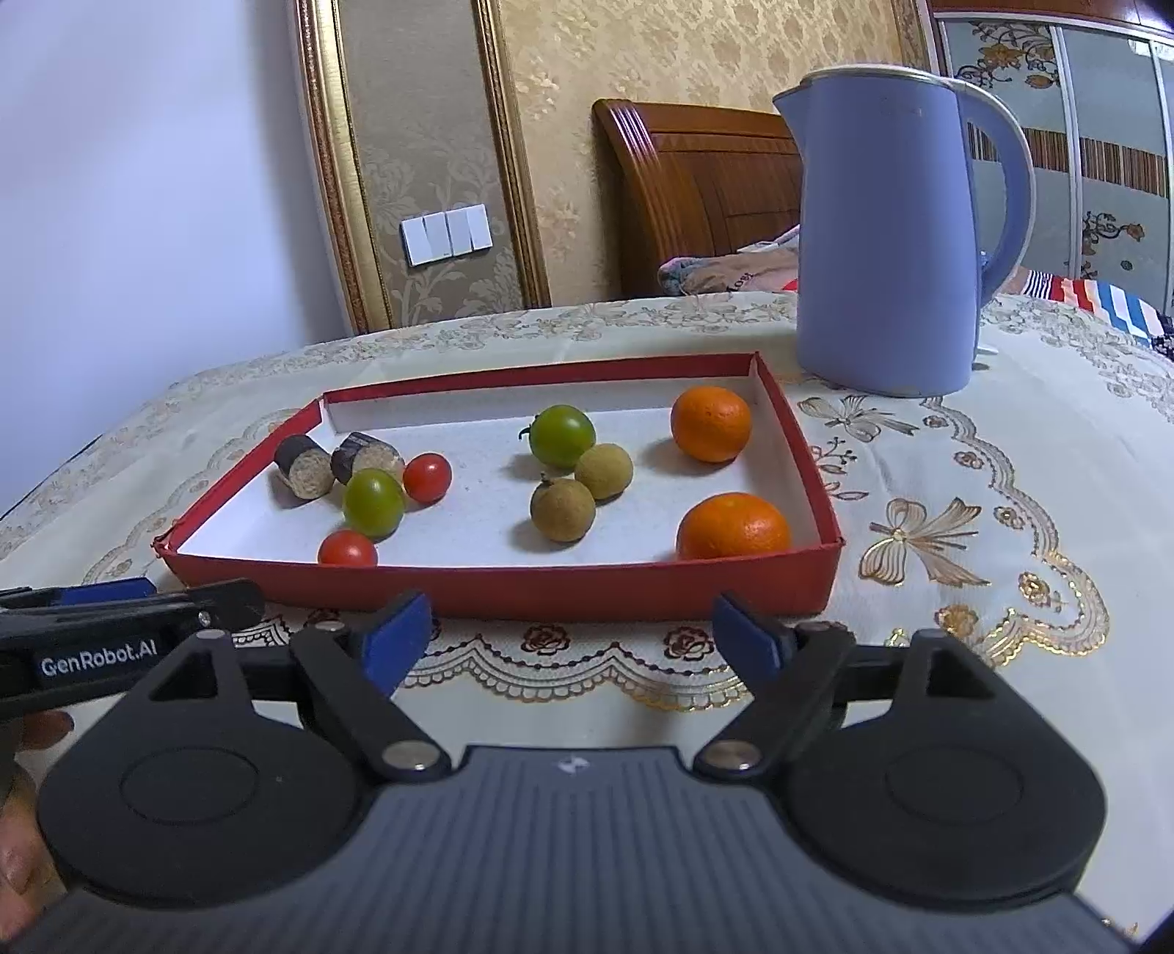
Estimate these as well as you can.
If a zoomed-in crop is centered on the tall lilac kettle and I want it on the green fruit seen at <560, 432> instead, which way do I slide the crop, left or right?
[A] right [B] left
[B] left
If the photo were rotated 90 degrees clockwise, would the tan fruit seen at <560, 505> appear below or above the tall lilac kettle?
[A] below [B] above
[B] above
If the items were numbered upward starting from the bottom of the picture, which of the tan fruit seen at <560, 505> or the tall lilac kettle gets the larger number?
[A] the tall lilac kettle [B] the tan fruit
[A] the tall lilac kettle
